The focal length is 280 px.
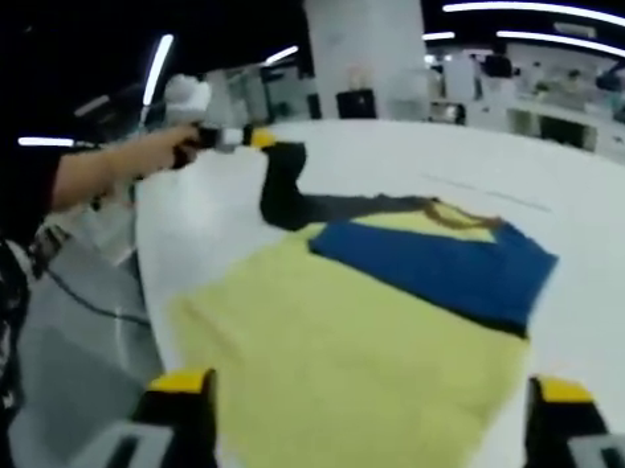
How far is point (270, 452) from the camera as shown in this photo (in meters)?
0.164

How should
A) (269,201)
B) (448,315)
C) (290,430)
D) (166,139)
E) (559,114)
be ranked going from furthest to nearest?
(559,114)
(269,201)
(166,139)
(448,315)
(290,430)

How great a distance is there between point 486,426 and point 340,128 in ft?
4.251

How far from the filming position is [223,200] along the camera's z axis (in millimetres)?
687

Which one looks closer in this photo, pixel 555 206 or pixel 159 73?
pixel 555 206

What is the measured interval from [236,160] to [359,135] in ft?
1.671

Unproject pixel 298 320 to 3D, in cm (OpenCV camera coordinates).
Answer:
(-1.6, 9.1, 28.4)

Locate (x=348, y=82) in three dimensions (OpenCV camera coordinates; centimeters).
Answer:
(32.1, -161.5, 263.2)

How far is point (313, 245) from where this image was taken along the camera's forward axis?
0.396 metres

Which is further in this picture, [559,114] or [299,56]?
[299,56]

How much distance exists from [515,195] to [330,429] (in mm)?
491

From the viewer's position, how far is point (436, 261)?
1.010 feet

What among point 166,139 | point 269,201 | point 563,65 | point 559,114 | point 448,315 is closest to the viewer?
point 448,315

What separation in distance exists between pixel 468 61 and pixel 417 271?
2429 millimetres

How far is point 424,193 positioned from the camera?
48.0cm

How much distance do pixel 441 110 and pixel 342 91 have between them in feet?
3.689

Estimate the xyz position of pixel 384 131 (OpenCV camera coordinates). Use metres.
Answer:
(0.278, -0.418, 1.043)

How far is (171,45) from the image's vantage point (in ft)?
11.992

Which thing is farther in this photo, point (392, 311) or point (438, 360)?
point (392, 311)

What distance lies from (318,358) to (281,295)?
0.347 ft

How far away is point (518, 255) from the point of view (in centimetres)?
27.3

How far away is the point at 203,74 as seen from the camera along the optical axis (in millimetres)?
4340

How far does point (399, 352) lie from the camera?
220 mm
